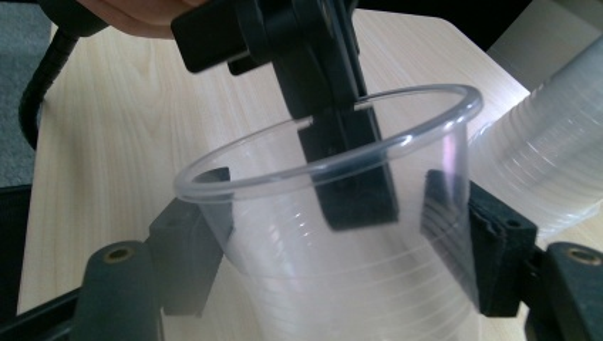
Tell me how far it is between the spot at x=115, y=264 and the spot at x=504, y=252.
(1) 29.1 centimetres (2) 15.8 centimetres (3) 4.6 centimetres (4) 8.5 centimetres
(4)
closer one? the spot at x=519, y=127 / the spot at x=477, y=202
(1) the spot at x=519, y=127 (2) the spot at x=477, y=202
(2)
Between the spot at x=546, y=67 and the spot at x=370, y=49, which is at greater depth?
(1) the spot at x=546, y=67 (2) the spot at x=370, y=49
(1)
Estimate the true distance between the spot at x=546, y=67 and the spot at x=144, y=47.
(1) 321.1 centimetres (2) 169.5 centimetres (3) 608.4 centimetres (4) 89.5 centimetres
(2)
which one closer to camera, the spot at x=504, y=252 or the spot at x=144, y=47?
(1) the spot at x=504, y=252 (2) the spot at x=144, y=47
(1)
